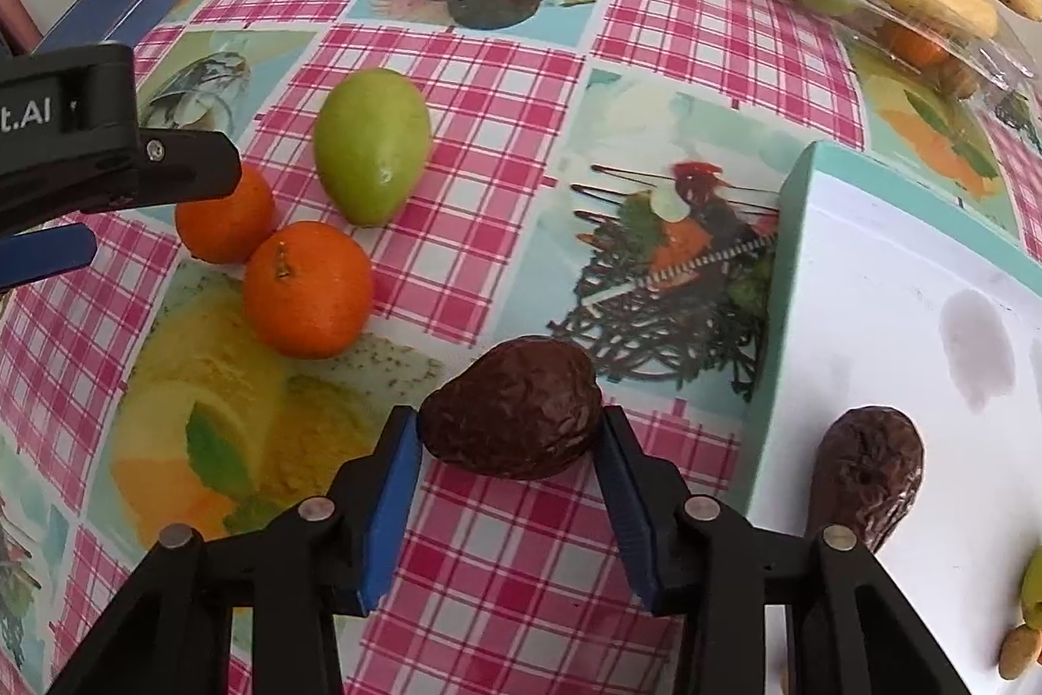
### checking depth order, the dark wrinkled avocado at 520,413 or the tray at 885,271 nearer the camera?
The dark wrinkled avocado.

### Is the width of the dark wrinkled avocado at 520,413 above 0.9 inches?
Yep.

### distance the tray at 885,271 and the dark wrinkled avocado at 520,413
~6 inches.

